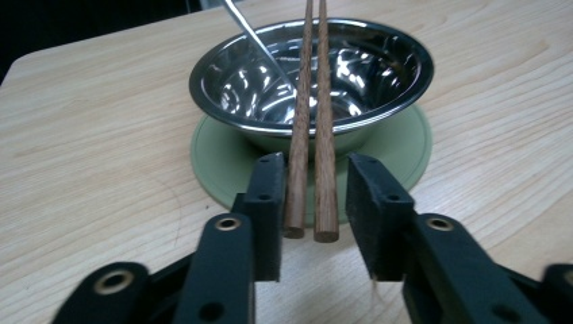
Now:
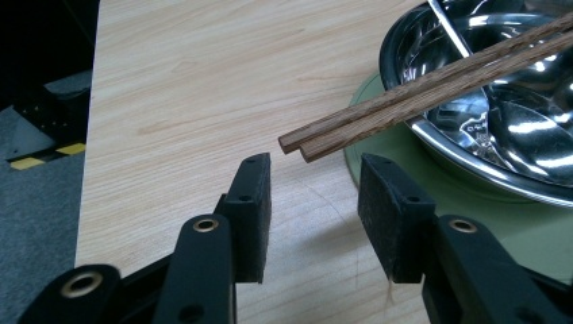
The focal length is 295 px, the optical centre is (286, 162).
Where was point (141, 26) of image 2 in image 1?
[46, 77]
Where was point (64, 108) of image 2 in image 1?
out of view
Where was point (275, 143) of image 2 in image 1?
[137, 150]
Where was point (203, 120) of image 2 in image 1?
[79, 141]
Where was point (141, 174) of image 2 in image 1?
[5, 187]
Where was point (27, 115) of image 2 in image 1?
out of view
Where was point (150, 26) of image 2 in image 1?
[55, 77]
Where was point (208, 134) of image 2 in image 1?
[80, 150]
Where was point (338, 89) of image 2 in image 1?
hidden
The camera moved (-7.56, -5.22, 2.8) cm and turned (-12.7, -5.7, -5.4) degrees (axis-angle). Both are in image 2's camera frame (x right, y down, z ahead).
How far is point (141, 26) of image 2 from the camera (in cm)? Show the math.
In image 1: (46, 77)
Lens distortion: small
With the camera's turn undone = (46, 77) rotated by (12.7, 5.7, 5.4) degrees = (83, -13)
Disparity in x = 83 - 141 = -58 px
Pixels from centre = 83 - 286 = -203 px
Depth = (focal length × move right - pixels from centre × move ahead) / disparity = (295 × (-7.56) - (-203) × 2.8) / (-58) = (-2230.2 - (-568.4)) / (-58) = -1661.8 / (-58) = 28.7 cm
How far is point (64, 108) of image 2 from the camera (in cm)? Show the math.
In image 1: out of view, so can't triangulate
Depth ≈ 110.6 cm
